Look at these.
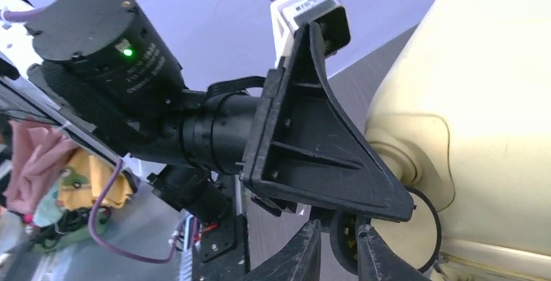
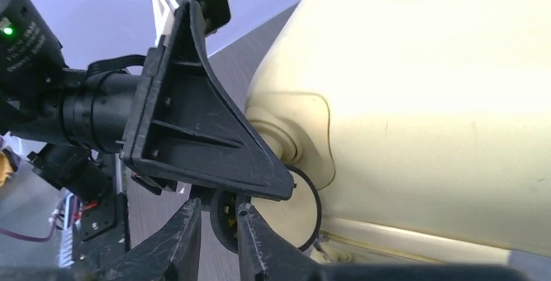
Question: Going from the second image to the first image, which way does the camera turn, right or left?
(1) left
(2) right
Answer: (1) left

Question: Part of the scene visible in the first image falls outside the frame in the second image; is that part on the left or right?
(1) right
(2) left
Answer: (2) left

